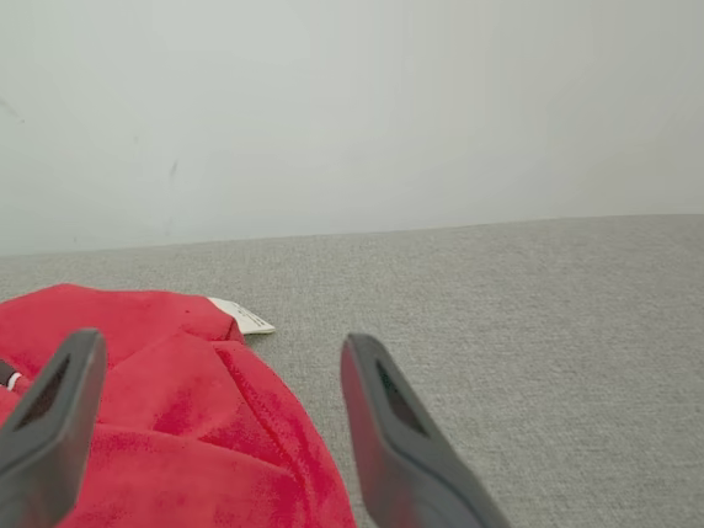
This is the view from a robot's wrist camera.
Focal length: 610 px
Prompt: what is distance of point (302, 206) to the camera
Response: Depth: 618 mm.

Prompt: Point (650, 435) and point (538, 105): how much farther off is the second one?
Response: 359 mm behind.

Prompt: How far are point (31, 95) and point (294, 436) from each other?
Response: That's roughly 497 mm.

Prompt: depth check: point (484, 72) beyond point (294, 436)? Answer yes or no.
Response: yes

